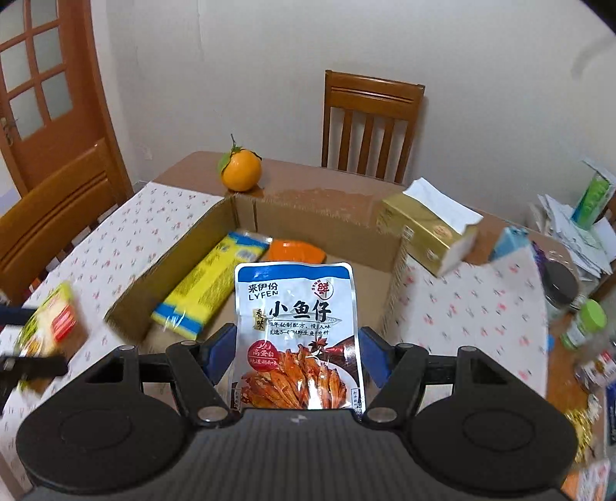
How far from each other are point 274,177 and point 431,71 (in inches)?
31.78

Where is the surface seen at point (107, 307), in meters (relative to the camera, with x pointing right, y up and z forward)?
(-0.273, -0.061, 0.343)

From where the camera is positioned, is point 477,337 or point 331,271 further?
point 477,337

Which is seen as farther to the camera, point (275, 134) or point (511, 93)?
point (275, 134)

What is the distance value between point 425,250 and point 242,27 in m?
1.233

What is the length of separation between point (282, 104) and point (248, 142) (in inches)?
11.61

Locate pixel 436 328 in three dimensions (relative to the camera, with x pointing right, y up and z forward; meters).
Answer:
(0.173, -0.080, 0.322)

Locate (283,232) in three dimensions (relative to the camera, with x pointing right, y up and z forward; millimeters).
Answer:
(-20, 45, 407)

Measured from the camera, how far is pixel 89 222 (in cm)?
51.5

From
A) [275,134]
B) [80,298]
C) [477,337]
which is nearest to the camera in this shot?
[477,337]

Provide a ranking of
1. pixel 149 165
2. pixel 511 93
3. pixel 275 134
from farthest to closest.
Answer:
pixel 149 165, pixel 275 134, pixel 511 93

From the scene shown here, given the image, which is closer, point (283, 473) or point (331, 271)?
point (283, 473)

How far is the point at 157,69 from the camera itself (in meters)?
1.203

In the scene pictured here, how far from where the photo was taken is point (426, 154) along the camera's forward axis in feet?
3.460

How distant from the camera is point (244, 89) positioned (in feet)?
3.793

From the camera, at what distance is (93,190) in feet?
1.638

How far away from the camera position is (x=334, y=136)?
1117 mm

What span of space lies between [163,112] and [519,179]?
190.2 centimetres

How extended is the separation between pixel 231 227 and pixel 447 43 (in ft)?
3.368

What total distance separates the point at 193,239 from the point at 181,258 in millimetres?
28

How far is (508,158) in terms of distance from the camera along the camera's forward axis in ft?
2.897

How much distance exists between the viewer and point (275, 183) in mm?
555

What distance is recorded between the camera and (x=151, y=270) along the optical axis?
0.961 feet
